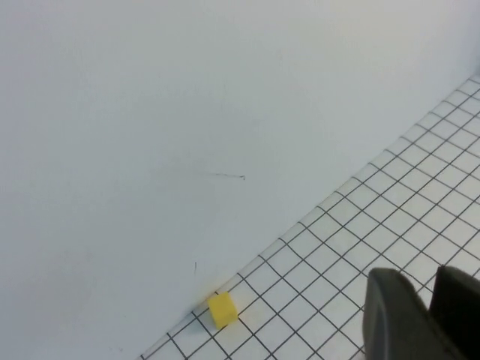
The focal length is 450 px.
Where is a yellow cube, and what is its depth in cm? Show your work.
Position in the image: (222, 309)
Edge pixels: (217, 295), (228, 323)
Apparent size = √((228 - 217)² + (323 - 295)²) = 30 px
Real size ≈ 4.6 cm
Depth = focal length · real size / apparent size = 450 · 4.6 / 30 = 69.0 cm
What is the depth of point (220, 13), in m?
0.45
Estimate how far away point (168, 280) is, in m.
0.64
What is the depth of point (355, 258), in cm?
77.7
